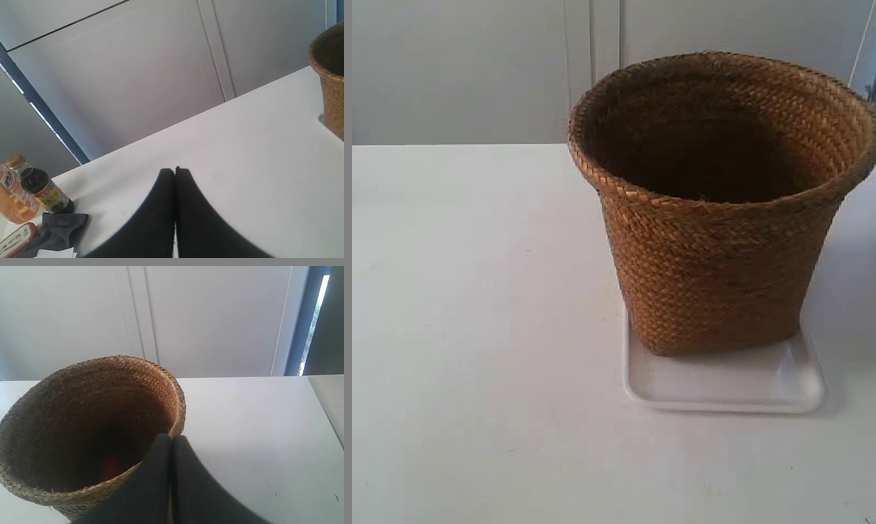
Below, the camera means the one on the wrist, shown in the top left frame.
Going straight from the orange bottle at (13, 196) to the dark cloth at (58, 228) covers 18.2 cm.
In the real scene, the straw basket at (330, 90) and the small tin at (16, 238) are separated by 86.1 cm, point to point.
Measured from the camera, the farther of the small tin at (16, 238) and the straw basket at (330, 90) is the small tin.
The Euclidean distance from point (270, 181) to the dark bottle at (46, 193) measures 58.0 cm.
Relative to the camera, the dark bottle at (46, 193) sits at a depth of 71.5 cm.
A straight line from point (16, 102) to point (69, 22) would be 40.3 cm long.
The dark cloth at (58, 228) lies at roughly 71.5 cm from the camera.
